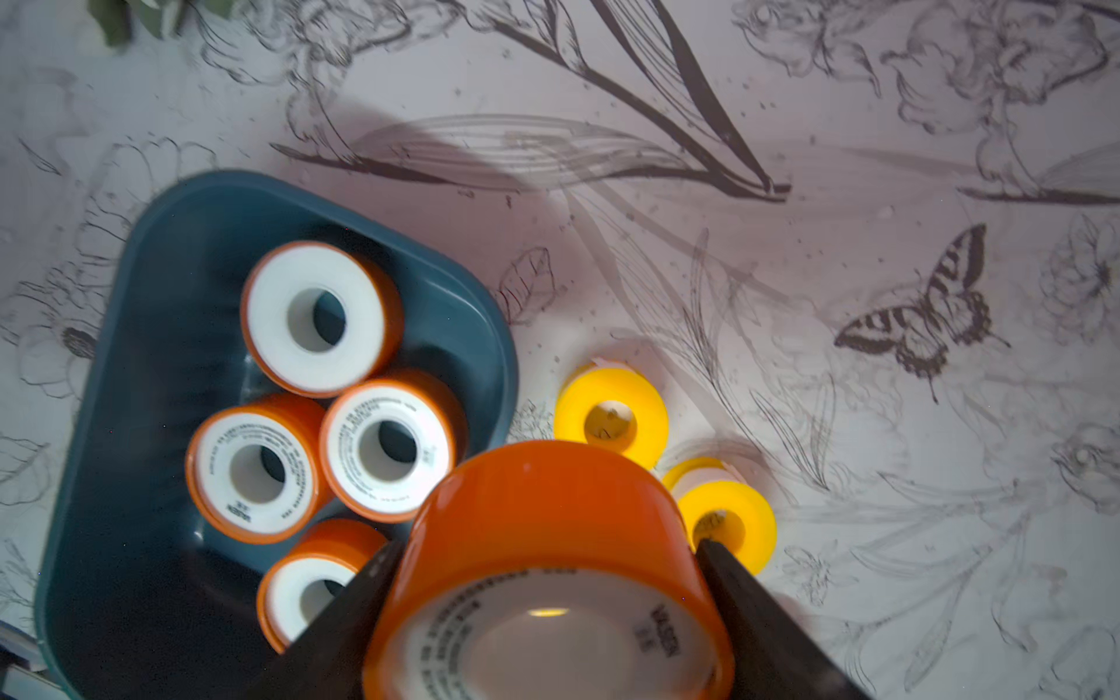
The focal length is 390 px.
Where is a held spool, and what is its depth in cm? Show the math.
Location: (545, 502)
Edge pixels: (397, 570), (700, 570)
Span in the image = 700 - 397 = 303 px
True span ≈ 5.0 cm
Distance from the camera = focal length * true span / span in the image = 390 * 5.0 / 303 = 6.4 cm
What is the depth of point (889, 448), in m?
0.221
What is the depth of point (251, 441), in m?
0.191
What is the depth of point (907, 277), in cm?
20.9
